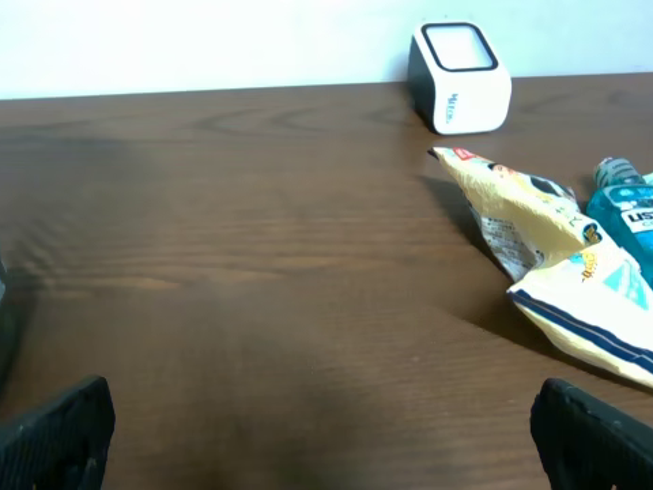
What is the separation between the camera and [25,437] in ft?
0.23

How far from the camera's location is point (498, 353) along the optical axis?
0.28 m

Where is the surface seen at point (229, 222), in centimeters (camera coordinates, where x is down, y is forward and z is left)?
(-1.9, 36.6, 8.1)

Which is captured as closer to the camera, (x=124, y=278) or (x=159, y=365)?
(x=159, y=365)

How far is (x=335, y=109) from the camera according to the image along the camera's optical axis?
0.53 m

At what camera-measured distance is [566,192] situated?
1.147 feet

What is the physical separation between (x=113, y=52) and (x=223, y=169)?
23.9cm

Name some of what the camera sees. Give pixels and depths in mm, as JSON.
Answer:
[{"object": "scanner", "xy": [460, 76], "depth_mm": 456}, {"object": "chips bag", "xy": [562, 259], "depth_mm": 261}]

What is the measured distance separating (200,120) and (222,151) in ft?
0.25

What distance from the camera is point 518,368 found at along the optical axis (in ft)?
0.89

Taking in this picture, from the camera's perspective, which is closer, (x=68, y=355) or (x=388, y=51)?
(x=68, y=355)

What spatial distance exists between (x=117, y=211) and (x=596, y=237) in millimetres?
352

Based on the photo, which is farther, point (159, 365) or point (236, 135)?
point (236, 135)

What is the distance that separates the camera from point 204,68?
0.55 meters

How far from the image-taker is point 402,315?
11.76 inches

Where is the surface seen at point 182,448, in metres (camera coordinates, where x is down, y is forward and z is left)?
(0.105, 0.227, 0.075)

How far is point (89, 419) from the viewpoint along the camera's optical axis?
90mm

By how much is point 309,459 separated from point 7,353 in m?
0.19
